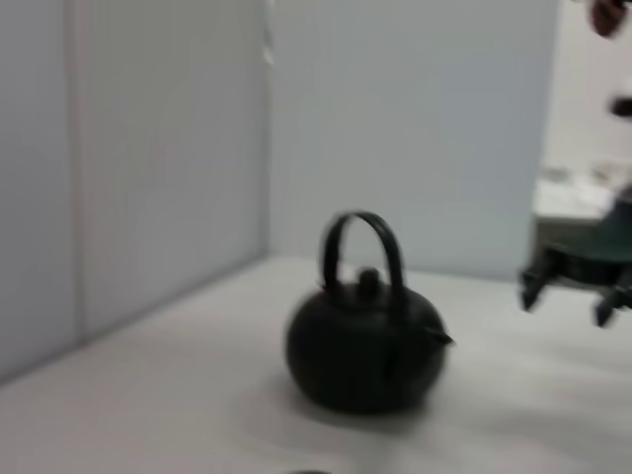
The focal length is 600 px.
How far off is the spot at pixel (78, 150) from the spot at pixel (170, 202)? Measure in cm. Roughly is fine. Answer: 17
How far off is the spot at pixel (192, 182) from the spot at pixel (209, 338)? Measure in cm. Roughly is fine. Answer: 25
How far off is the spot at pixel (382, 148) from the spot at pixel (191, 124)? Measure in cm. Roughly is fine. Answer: 27
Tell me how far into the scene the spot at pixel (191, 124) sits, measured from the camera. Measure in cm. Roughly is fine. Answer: 75
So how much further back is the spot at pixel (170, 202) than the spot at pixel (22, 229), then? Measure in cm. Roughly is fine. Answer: 20
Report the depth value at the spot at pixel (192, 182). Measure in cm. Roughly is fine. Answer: 77
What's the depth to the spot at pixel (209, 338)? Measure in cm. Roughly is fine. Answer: 59
